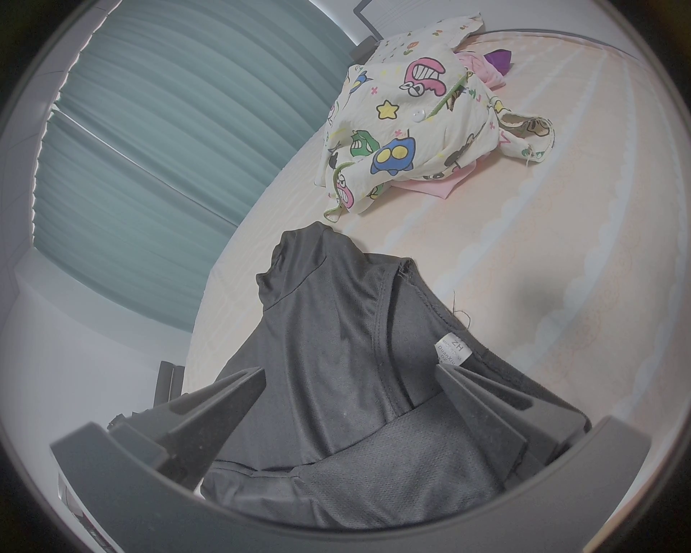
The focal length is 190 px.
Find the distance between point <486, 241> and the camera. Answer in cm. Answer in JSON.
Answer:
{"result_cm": 12.4}
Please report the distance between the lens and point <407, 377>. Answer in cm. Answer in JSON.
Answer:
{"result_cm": 12.0}
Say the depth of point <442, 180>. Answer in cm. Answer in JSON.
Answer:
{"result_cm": 16.0}
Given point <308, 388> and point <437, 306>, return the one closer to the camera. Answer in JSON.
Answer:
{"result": "point <437, 306>"}
